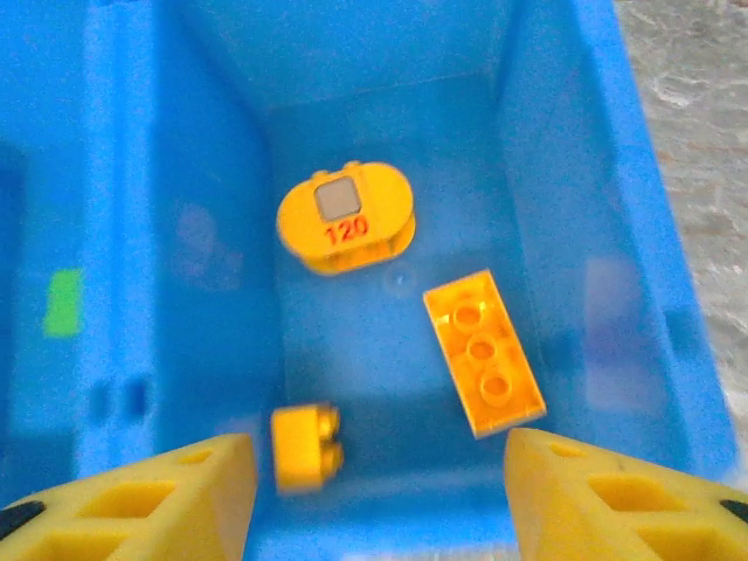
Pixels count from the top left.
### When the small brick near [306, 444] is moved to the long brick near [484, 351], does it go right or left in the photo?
Right

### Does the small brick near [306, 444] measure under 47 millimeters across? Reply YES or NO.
YES

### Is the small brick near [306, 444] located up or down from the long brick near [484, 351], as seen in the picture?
Down

